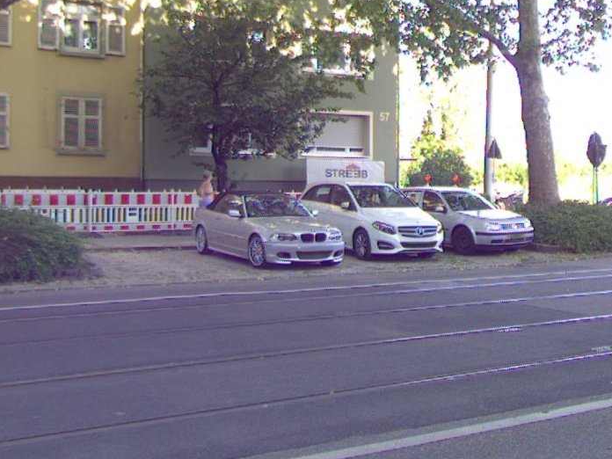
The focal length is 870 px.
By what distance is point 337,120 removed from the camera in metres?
31.8

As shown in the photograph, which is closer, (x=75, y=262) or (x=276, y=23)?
(x=75, y=262)

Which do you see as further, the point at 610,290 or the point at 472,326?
the point at 610,290

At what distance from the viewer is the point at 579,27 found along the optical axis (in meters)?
25.1

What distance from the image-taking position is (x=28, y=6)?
2637 centimetres

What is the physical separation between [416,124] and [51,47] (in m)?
44.7

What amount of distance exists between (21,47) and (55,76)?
1.28 metres

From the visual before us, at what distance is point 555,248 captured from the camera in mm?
19002

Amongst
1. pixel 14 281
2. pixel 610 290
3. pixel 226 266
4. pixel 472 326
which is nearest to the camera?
pixel 472 326

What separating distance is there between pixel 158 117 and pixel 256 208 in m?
10.4

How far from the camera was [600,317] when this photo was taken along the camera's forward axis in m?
8.79

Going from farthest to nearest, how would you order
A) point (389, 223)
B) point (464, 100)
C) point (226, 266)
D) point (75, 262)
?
point (464, 100), point (389, 223), point (226, 266), point (75, 262)

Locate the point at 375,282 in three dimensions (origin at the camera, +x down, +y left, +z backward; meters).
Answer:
(0.70, -0.98, -11.99)

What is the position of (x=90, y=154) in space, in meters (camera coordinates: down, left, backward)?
(-2.29, 6.74, -27.55)

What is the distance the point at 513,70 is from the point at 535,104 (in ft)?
3.75

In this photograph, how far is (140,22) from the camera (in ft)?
92.0

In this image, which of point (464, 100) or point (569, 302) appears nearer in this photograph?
point (569, 302)

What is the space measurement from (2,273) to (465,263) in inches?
312

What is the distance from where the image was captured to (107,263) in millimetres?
15464

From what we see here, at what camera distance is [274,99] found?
26.7m

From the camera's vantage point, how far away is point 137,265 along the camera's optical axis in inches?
596

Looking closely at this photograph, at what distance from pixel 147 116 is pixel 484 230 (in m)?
13.3

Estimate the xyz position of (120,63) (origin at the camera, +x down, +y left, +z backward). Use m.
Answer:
(-5.11, 5.88, -27.88)
